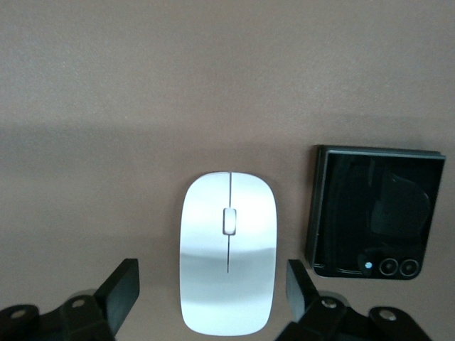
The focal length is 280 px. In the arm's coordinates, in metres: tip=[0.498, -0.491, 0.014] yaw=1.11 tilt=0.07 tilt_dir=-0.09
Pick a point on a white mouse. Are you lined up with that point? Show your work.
White mouse: at (228, 262)
Spot straight below the gripper: (212, 277)
Error right in the image ≈ 0.010 m
Error up in the image ≈ 0.011 m
Image right, in the arm's axes = (cos(yaw), sin(yaw)) = (cos(1.11), sin(1.11)) = (0.445, 0.896)
Image up, in the arm's axes = (-sin(yaw), cos(yaw)) = (-0.896, 0.445)
Move = error right · image right + error up · image up = 0.010 · (0.445, 0.896) + 0.011 · (-0.896, 0.445) = (-0.005, 0.014) m
New position = tip + move = (0.498, -0.491) + (-0.005, 0.014) = (0.493, -0.477) m
Length of the move = √((-0.005)² + 0.014²) = 0.015 m
Lined up (within 0.02 m)? 0.015 < 0.02, so yes
